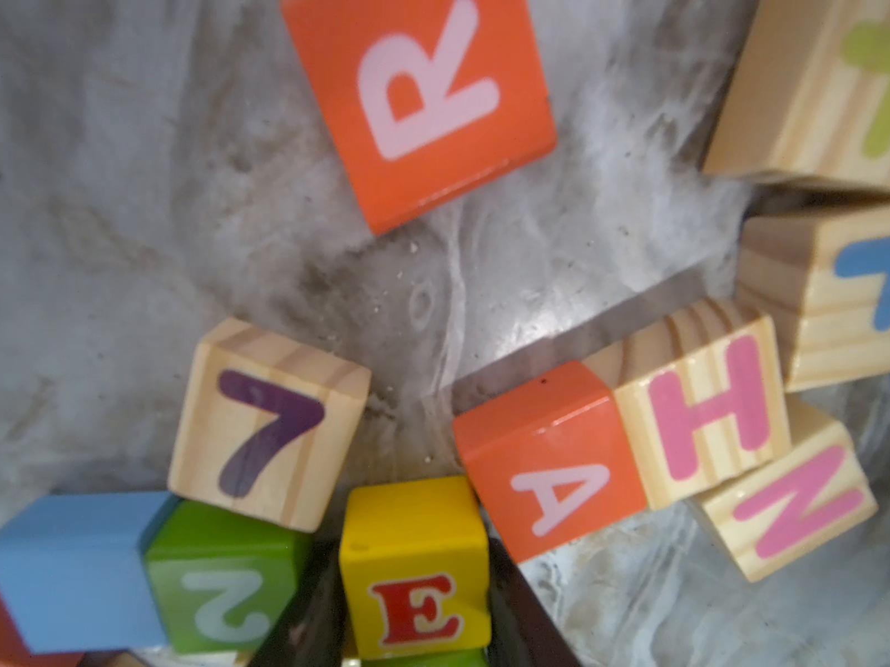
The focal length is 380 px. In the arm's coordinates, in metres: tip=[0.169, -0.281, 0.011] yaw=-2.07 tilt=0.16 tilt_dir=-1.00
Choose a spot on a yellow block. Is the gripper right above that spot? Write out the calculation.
Yellow block: pixel (414, 568)
Going straight down, the gripper lands at: (416, 559)
Gap right in the picture ~ -0.002 m
Gap up in the picture ~ 0.016 m, after correcting for the viewing angle (in raw pixels, the point is below the landing spot)
Picture right, in the arm's axes = (cos(yaw), sin(yaw)) = (cos(-2.07), sin(-2.07)) = (-0.479, -0.878)
Picture up, in the arm's axes = (-sin(yaw), cos(yaw)) = (0.878, -0.479)
Move = gap right * picture right + gap up * picture up = -0.002 * (-0.479, -0.878) + 0.016 * (0.878, -0.479) = (0.015, -0.006) m
Target = tip + move = (0.169, -0.281) + (0.015, -0.006) = (0.184, -0.287) m
Length of the move = sqrt(0.015**2 + (-0.006)**2) = 0.016 m
Lined up (within 0.02 m)? 0.016 < 0.02, so yes
